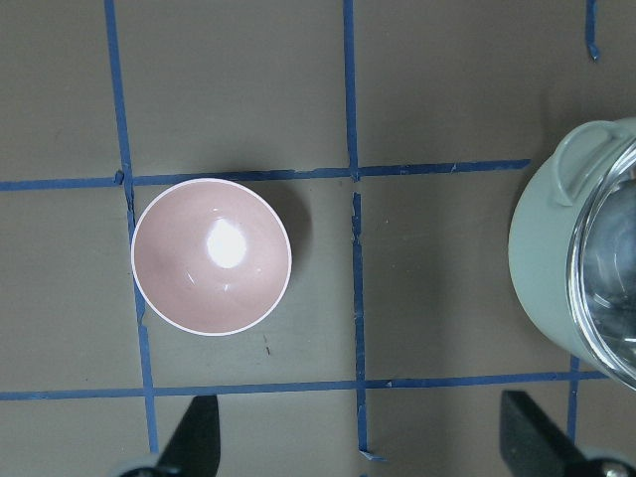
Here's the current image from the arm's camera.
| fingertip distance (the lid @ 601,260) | 16 in |
